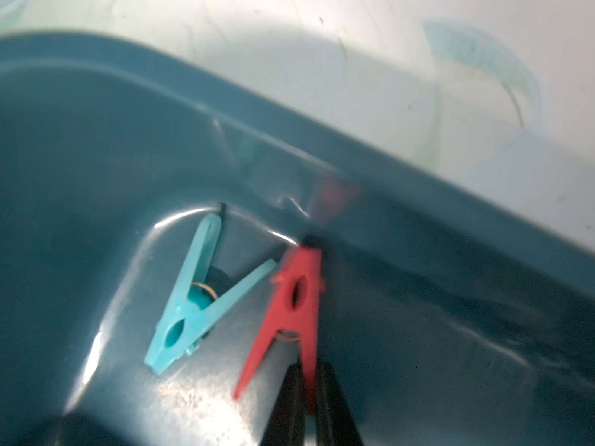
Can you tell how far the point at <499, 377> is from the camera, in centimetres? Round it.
About 9 centimetres.

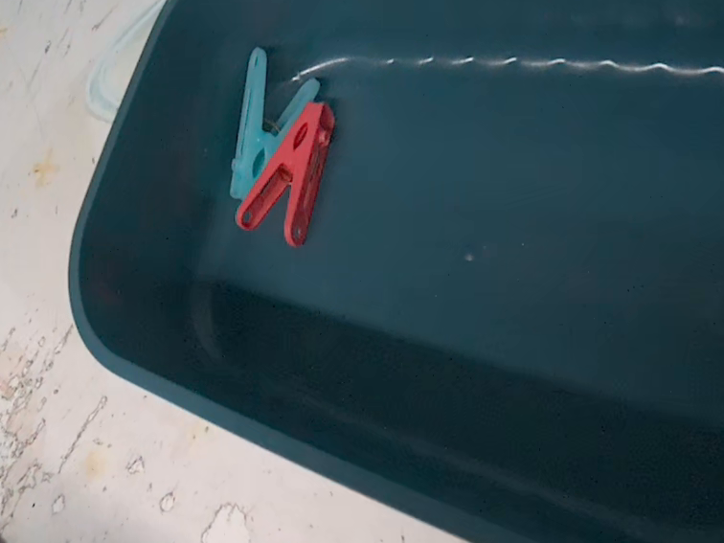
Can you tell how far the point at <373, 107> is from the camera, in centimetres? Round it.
About 28 centimetres.

